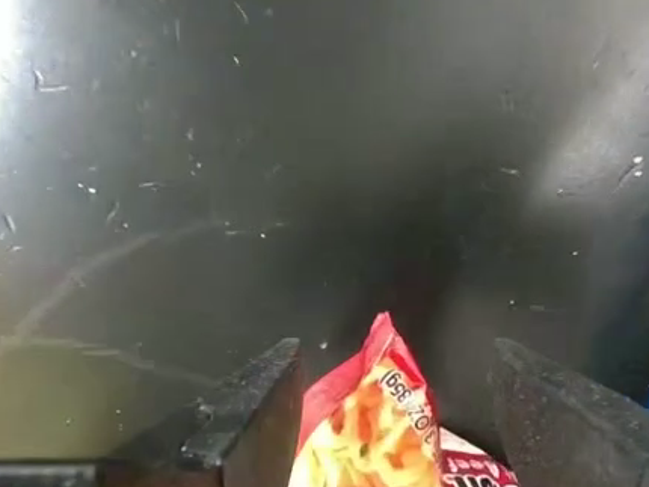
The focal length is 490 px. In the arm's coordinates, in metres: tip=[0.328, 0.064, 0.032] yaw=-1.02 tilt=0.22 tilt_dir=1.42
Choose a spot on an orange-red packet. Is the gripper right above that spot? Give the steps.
Orange-red packet: at (385, 450)
Going straight down, the gripper lands at: (398, 360)
Error right in the image ≈ -0.002 m
Error up in the image ≈ -0.016 m
Image right, in the arm's axes = (cos(yaw), sin(yaw)) = (cos(-1.02), sin(-1.02)) = (0.523, -0.852)
Image up, in the arm's axes = (-sin(yaw), cos(yaw)) = (0.852, 0.523)
Move = error right * image right + error up * image up = -0.002 * (0.523, -0.852) + (-0.016) * (0.852, 0.523) = (-0.015, -0.007) m
New position = tip + move = (0.328, 0.064) + (-0.015, -0.007) = (0.313, 0.057) m
Length of the move = sqrt((-0.015)^2 + (-0.007)^2) = 0.017 m
Lined up (within 0.02 m)? 0.017 < 0.02, so yes
